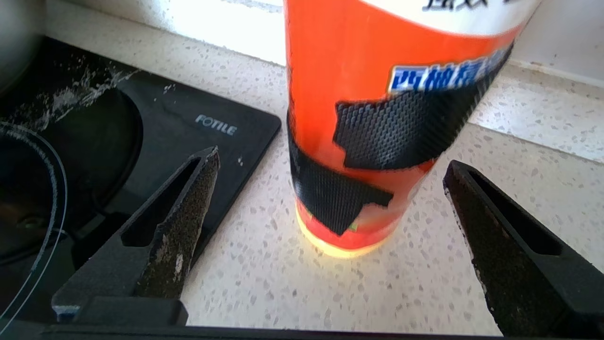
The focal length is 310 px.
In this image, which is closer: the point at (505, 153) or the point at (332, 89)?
The point at (332, 89) is in front.

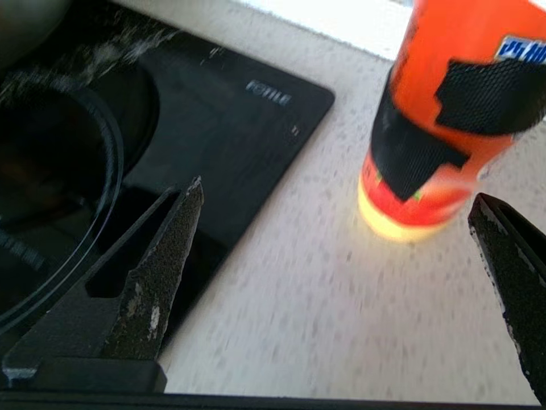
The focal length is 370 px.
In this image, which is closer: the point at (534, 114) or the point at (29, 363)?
The point at (29, 363) is in front.

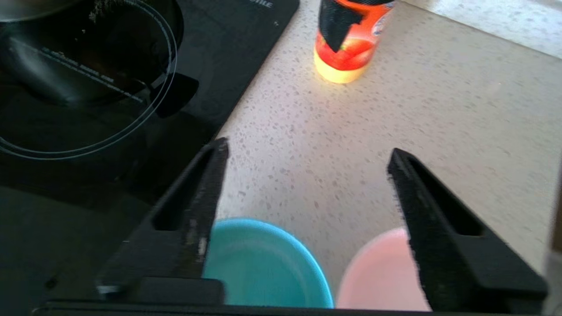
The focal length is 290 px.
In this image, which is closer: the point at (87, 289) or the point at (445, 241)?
The point at (445, 241) is in front.

